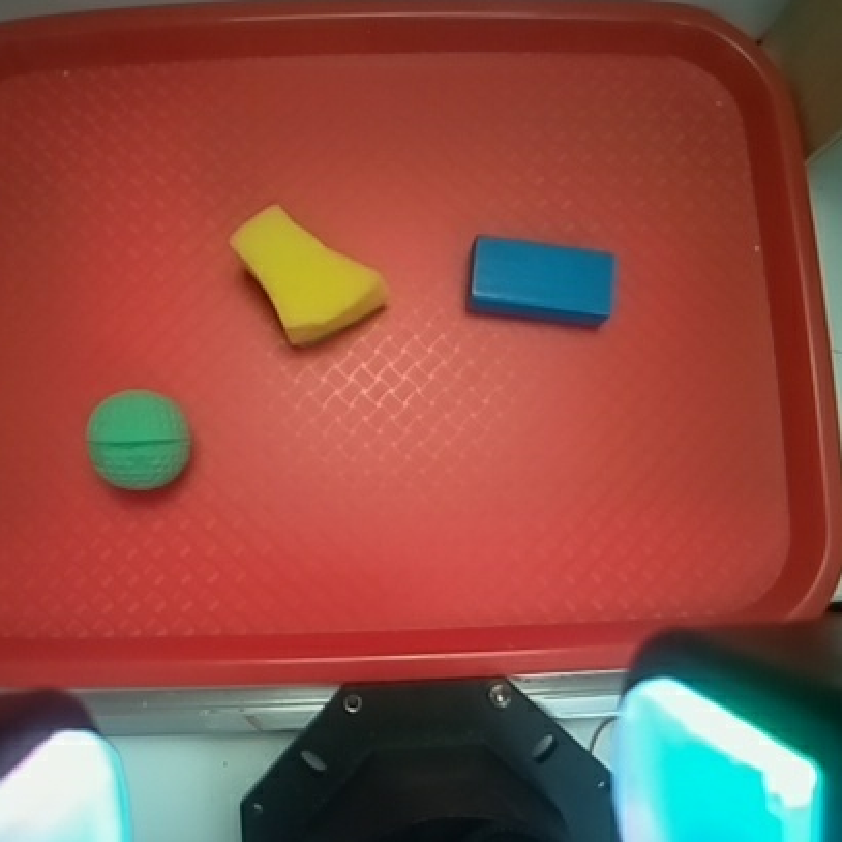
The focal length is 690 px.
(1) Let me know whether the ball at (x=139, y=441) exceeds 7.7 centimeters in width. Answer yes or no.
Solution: No
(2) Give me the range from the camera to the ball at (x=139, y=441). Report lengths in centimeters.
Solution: 24.8 centimeters
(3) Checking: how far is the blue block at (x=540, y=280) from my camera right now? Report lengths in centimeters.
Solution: 28.0 centimeters
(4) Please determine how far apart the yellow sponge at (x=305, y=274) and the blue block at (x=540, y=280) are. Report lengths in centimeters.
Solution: 9.7 centimeters
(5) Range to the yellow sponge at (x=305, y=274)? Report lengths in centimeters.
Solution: 26.1 centimeters
